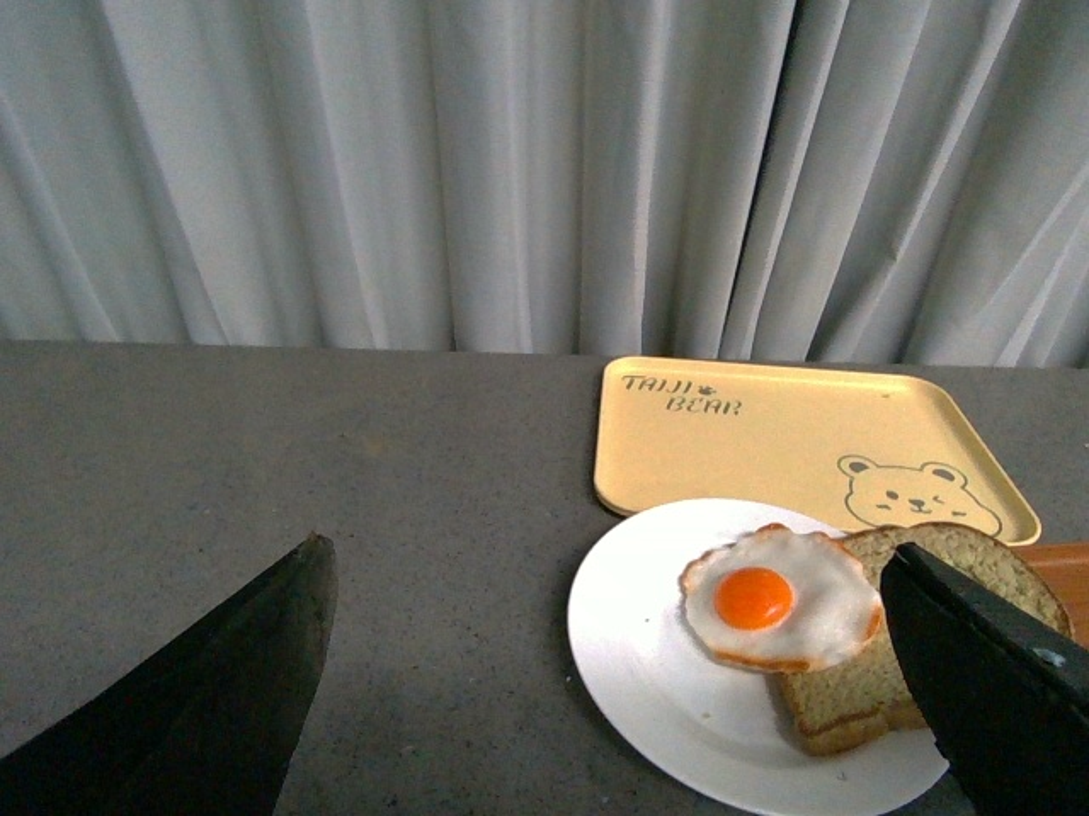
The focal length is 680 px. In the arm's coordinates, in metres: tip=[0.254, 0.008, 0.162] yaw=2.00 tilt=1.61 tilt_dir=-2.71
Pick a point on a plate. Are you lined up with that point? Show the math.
Plate: at (708, 721)
Where the gripper would land if lowered vertically: below the image
Gap right in the image: about 0.080 m
Gap up in the image: about 0.147 m
Image right, in the arm's axes = (cos(yaw), sin(yaw)) = (cos(2.00), sin(2.00)) = (-0.416, 0.909)
Image up, in the arm's axes = (-sin(yaw), cos(yaw)) = (-0.909, -0.416)
Move = gap right * image right + gap up * image up = 0.080 * (-0.416, 0.909) + 0.147 * (-0.909, -0.416) = (-0.167, 0.012) m
Target = tip + move = (0.254, 0.008) + (-0.167, 0.012) = (0.087, 0.020) m
Length of the move = sqrt((-0.167)^2 + 0.012^2) = 0.167 m
Lined up (within 0.02 m)? 0.167 >= 0.02, so no
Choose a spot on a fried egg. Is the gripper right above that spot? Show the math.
Fried egg: at (780, 599)
Where the gripper would land if lowered vertically: below the image
Gap right in the image: about 0.123 m
Gap up in the image: about 0.194 m
Image right, in the arm's axes = (cos(yaw), sin(yaw)) = (cos(2.00), sin(2.00)) = (-0.416, 0.909)
Image up, in the arm's axes = (-sin(yaw), cos(yaw)) = (-0.909, -0.416)
Move = gap right * image right + gap up * image up = 0.123 * (-0.416, 0.909) + 0.194 * (-0.909, -0.416) = (-0.228, 0.031) m
Target = tip + move = (0.254, 0.008) + (-0.228, 0.031) = (0.026, 0.039) m
Length of the move = sqrt((-0.228)^2 + 0.031^2) = 0.230 m
Lined up (within 0.02 m)? 0.230 >= 0.02, so no
